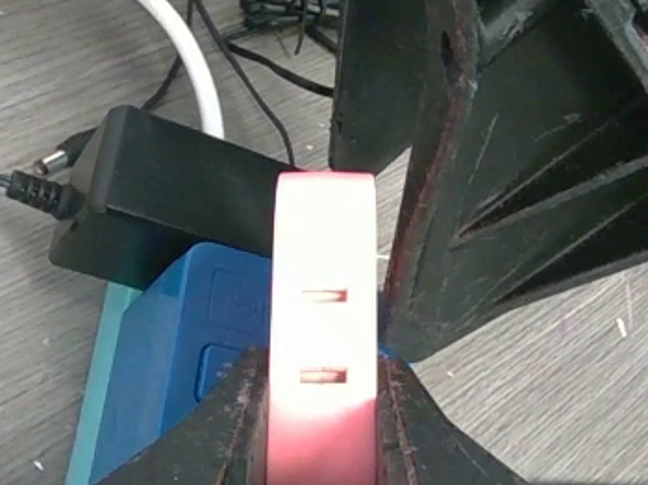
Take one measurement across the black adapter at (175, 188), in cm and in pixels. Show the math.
Physical span ≈ 4.4 cm
Edge pixels: (148, 284), (193, 127)
Span in the image = √((193 - 148)² + (284 - 127)²) = 163 px
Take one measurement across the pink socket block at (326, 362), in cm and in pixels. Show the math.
Physical span ≈ 1.6 cm
Edge pixels: (269, 362), (374, 362)
Span in the image = 374 - 269 = 105 px
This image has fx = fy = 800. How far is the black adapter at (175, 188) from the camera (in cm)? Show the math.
Depth = focal length × physical span / span in the image = 800 × 4.4 / 163 = 21.6 cm
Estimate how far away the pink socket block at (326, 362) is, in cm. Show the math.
Depth = focal length × physical span / span in the image = 800 × 1.6 / 105 = 12.2 cm
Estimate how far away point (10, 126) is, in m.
0.26
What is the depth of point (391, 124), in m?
0.24
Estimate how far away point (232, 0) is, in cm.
30.6
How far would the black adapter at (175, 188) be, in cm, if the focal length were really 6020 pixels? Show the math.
Depth = focal length × physical span / span in the image = 6020 × 4.4 / 163 = 162.5 cm
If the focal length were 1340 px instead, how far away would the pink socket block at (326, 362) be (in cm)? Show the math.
Depth = focal length × physical span / span in the image = 1340 × 1.6 / 105 = 20.4 cm
